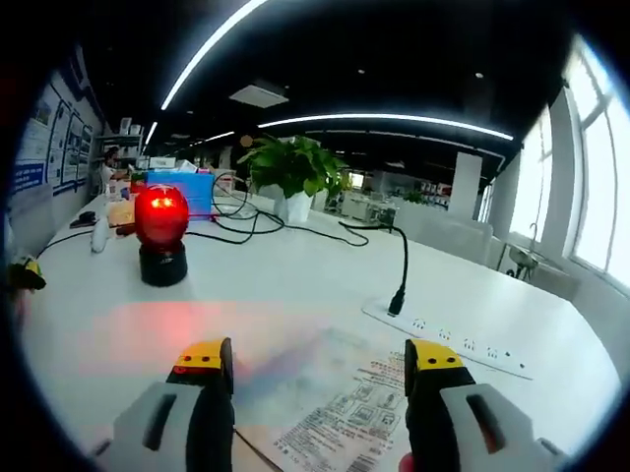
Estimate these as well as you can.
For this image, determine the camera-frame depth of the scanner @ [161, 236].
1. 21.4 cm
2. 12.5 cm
1. 21.4 cm
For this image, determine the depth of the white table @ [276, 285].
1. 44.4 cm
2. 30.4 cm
2. 30.4 cm
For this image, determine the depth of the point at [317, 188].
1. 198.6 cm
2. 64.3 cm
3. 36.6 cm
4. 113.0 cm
2. 64.3 cm
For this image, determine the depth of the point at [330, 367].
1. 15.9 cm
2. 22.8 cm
1. 15.9 cm
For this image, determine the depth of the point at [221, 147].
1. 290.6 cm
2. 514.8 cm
2. 514.8 cm
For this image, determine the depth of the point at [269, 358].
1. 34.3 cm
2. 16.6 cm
2. 16.6 cm
